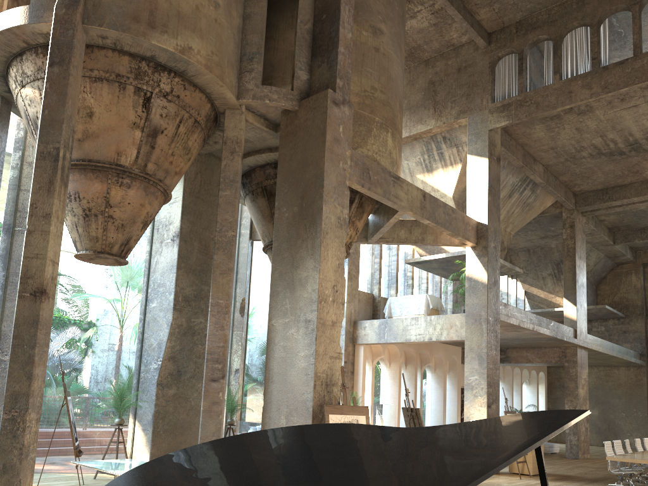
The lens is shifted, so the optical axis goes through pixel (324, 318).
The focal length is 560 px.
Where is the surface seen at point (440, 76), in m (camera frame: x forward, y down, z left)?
(15.82, -6.86, -3.32)

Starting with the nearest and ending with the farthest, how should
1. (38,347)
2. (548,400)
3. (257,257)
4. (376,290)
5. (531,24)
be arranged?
(38,347), (531,24), (376,290), (548,400), (257,257)

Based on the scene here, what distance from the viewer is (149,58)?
8.01m

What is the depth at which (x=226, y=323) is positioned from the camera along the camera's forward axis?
347 inches

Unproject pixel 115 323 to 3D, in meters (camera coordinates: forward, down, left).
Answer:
(45.21, 0.39, 16.95)

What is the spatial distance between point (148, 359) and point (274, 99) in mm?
5394

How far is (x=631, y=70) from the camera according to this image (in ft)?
40.6

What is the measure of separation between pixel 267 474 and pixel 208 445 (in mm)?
502

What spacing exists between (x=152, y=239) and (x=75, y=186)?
3.04m

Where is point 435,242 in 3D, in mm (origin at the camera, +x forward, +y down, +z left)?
(14338, -1947, -2863)

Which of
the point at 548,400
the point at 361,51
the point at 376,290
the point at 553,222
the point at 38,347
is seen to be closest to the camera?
the point at 38,347

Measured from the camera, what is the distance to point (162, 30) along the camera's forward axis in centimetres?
774

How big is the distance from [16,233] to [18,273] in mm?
784

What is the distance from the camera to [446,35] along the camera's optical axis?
15.1m

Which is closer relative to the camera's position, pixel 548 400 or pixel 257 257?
pixel 548 400

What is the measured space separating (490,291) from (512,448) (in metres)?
13.2

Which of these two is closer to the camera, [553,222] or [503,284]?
[553,222]

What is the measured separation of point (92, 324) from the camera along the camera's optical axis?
44.4m

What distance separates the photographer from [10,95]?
364 inches

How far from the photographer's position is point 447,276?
20.0 metres

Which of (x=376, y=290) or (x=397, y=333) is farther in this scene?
(x=376, y=290)

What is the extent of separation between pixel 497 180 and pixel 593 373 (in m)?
16.6

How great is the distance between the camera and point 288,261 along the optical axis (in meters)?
8.87
